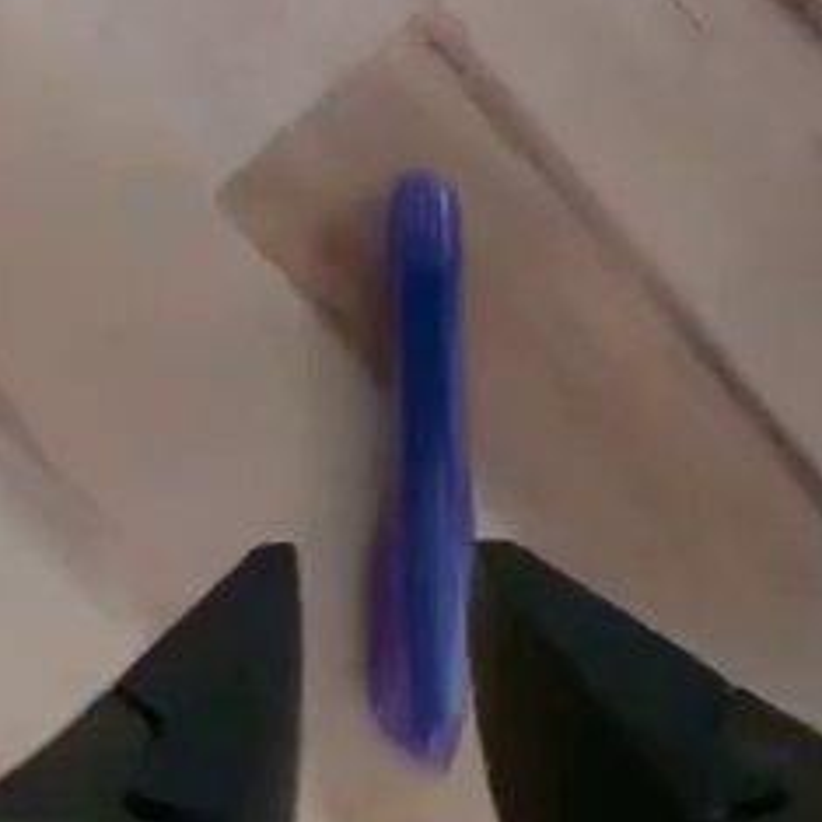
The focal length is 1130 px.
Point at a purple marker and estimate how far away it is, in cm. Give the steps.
Pixel: (414, 456)
Opposite edges: (412, 756), (437, 179)
Apparent size = sqrt((437 - 412)^2 + (756 - 179)^2) = 578 px
Real size: about 8.8 cm
Depth = focal length * real size / apparent size = 1130 * 8.8 / 578 = 17.2 cm
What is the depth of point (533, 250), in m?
0.163
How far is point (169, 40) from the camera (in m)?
0.148
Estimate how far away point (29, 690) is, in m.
0.169
